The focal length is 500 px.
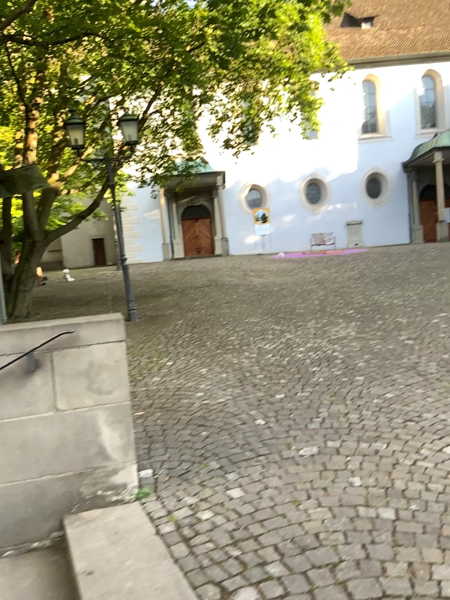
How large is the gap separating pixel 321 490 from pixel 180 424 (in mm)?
1344

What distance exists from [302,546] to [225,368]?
9.72ft

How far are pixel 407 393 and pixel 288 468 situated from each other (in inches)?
56.8

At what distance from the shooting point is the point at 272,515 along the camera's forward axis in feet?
7.24

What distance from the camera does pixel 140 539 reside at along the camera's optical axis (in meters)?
2.11

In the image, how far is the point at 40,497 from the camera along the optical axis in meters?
2.43

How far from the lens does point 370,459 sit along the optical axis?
8.78 feet

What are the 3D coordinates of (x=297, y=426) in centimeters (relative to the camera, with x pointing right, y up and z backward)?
(48, -87, -325)

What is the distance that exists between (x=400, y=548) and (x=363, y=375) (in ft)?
8.02

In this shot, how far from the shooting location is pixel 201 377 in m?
4.65

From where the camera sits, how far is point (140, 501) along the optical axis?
96.3 inches

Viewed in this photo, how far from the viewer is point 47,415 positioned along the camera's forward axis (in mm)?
2439

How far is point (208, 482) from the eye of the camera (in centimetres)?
258

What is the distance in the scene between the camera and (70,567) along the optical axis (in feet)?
6.90

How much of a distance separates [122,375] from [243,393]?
5.63 feet

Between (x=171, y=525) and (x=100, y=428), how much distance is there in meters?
0.59

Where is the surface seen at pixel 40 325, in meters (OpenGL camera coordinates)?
(-0.91, -0.16, -2.49)

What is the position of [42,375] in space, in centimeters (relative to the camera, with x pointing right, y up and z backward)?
(-88, -40, -244)
